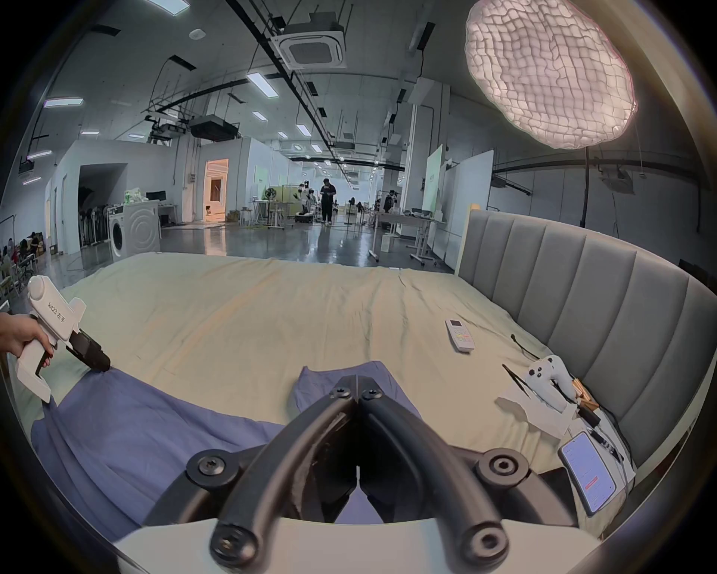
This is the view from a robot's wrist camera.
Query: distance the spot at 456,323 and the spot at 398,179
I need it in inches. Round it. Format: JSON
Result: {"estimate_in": 274}
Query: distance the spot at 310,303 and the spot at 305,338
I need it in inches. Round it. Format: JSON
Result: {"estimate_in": 6}
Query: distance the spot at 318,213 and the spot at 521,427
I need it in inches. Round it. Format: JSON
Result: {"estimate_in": 268}
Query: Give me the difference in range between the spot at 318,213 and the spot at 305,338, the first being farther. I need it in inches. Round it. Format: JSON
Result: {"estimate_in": 233}
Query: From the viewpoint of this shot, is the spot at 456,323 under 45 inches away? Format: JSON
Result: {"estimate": true}
